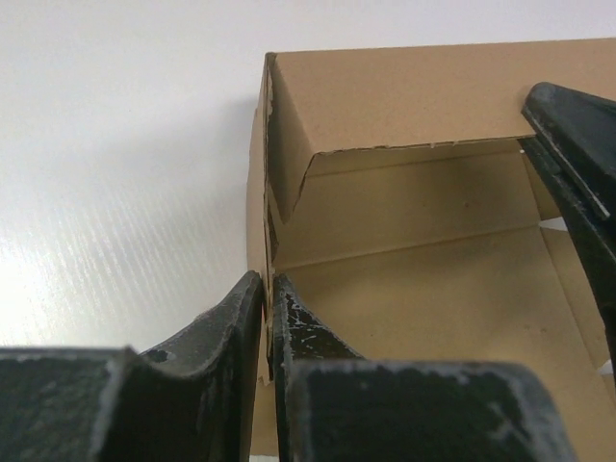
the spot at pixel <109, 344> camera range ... 17.7 cm
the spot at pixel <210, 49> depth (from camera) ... 24.3 cm
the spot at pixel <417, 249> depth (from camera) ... 23.5 cm
